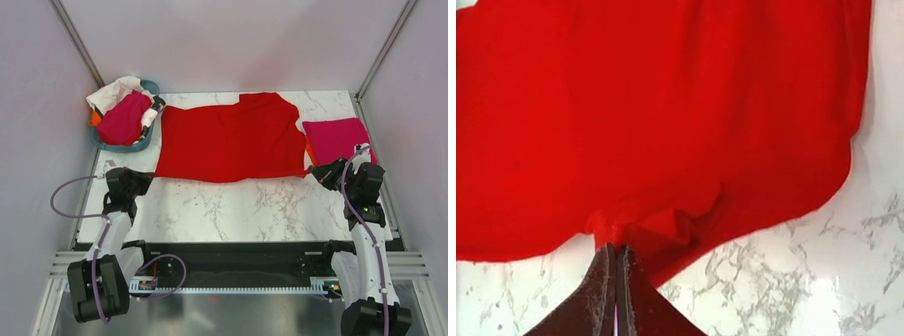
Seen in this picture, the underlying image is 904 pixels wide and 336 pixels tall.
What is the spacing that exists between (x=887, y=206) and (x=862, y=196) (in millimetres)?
14

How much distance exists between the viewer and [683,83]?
365 mm

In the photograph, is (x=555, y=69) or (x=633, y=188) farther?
(x=555, y=69)

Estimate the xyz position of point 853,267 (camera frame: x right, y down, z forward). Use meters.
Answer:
(0.098, 0.057, 0.272)

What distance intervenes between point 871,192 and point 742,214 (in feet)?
0.242

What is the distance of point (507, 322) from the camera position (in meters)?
0.485

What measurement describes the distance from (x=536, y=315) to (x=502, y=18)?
0.385 metres

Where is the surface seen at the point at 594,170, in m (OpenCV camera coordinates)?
(-0.080, 0.002, 0.423)

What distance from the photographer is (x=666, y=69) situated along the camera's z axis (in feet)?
1.248

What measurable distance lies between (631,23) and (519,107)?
0.644 feet

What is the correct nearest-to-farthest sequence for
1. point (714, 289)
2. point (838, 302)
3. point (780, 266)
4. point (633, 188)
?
point (838, 302)
point (780, 266)
point (714, 289)
point (633, 188)

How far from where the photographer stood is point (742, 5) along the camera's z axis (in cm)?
34.4

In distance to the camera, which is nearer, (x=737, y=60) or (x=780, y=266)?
(x=780, y=266)

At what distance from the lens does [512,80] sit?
55.7 centimetres

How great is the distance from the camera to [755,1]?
33.9cm

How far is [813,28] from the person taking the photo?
30.8 cm

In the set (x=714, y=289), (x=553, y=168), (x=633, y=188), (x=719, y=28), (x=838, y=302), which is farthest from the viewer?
(x=553, y=168)

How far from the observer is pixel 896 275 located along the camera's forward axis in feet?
0.845

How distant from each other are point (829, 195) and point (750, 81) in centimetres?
9.8

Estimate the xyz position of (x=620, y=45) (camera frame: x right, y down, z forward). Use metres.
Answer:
(-0.056, -0.114, 0.429)

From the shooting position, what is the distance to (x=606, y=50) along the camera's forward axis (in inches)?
17.41

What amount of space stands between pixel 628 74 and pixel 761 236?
193mm

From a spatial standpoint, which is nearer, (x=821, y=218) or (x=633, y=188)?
(x=821, y=218)
